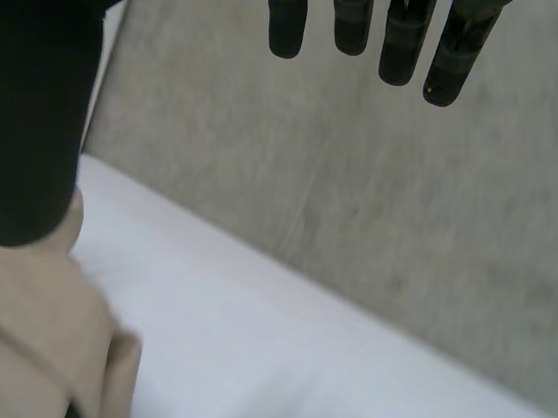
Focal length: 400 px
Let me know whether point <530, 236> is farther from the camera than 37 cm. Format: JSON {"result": true}
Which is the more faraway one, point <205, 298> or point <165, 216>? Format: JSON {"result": "point <165, 216>"}
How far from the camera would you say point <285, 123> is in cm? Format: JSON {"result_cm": 74.4}
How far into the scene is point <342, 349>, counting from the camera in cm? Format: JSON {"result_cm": 59.4}
